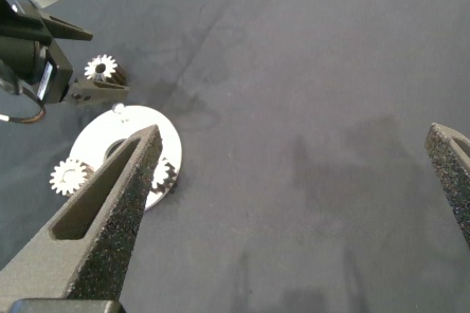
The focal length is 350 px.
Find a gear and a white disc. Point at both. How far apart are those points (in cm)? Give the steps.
Gear: at (72, 172), depth ≈ 40.2 cm
White disc: at (110, 129), depth ≈ 42.3 cm
Gap across the image ≈ 6.3 cm
Depth gap = 42.3 - 40.2 = 2.1 cm
Distance = √(gap across the image² + depth gap²) = √(6.3² + 2.1²) = 6.6 cm
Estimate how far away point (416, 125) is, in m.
0.394
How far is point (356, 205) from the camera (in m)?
0.370
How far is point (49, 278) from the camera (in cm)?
6.9
